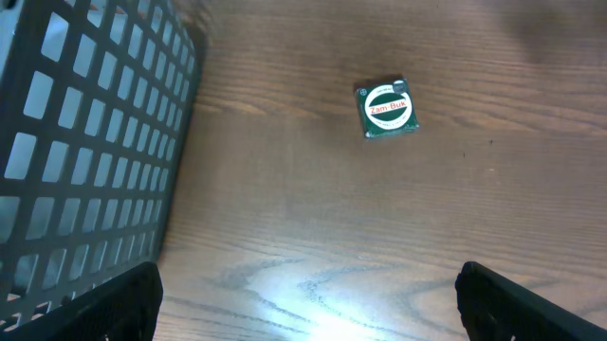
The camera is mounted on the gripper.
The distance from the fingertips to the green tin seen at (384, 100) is 32 centimeters.
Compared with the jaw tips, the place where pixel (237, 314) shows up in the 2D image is lower.
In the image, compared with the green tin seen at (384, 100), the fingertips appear lower.
